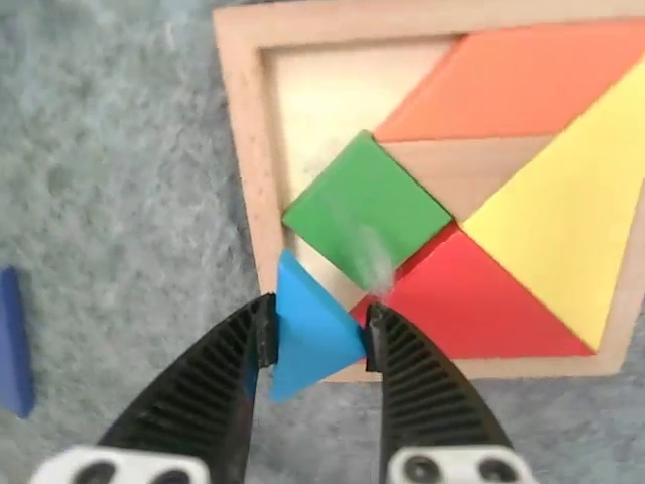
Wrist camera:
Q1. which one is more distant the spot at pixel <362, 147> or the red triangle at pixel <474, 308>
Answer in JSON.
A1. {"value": "red triangle at pixel <474, 308>"}

